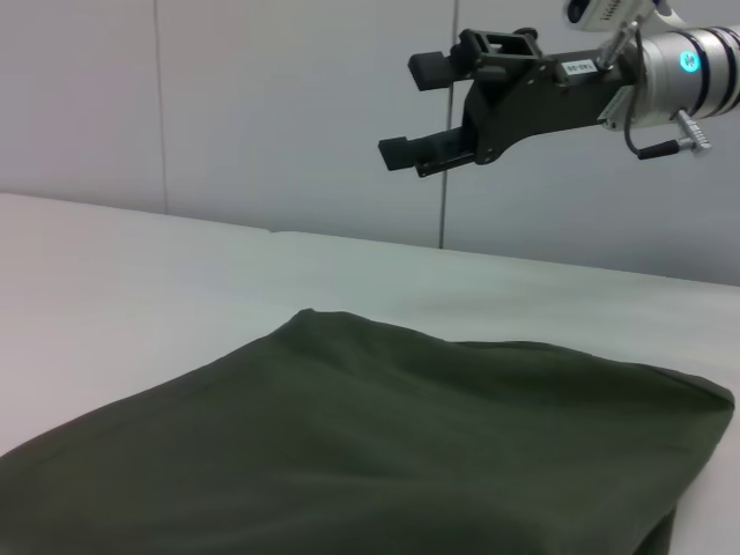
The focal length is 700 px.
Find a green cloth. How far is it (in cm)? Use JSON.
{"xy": [348, 434], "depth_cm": 35.1}
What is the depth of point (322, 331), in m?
0.440
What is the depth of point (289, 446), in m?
0.340
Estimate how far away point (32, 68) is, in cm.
98.6
